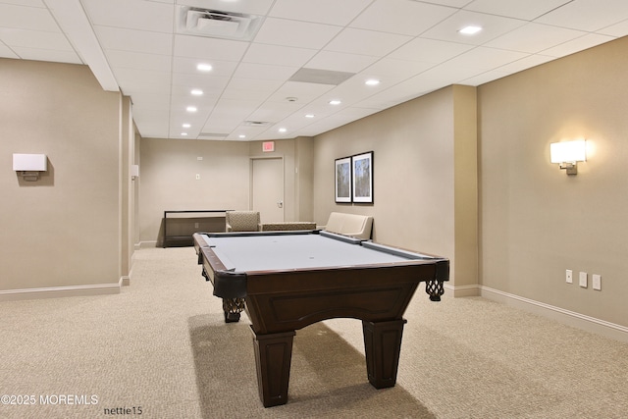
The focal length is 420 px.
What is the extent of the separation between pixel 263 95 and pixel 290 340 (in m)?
4.03

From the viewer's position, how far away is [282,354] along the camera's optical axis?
2367 millimetres

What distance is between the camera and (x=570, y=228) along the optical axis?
13.0 ft

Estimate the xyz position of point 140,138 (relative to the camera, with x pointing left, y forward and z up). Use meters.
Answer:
(4.09, 9.86, 1.67)

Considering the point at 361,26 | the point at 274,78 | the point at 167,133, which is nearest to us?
the point at 361,26

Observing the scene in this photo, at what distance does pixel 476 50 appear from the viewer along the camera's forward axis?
3.82 metres

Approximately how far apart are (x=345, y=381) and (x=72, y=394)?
1683 millimetres

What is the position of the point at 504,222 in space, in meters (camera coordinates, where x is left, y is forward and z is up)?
(-2.15, 4.71, -0.14)

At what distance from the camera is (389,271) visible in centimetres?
238

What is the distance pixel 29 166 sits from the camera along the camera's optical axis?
15.2 feet

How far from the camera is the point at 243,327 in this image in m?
3.87

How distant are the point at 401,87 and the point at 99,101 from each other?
3660mm

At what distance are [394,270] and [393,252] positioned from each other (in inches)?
23.5

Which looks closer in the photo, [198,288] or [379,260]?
[379,260]

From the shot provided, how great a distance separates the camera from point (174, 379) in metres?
2.75

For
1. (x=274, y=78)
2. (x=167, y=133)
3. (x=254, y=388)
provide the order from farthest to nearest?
(x=167, y=133) > (x=274, y=78) > (x=254, y=388)

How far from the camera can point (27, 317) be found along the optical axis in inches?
162

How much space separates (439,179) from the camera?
5234 millimetres

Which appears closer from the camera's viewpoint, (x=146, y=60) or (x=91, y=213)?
(x=146, y=60)

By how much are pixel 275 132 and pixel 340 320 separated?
5.77 meters

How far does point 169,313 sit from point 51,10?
113 inches

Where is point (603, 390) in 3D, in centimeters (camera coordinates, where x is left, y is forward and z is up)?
(-181, 261, -113)

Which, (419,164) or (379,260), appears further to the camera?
(419,164)
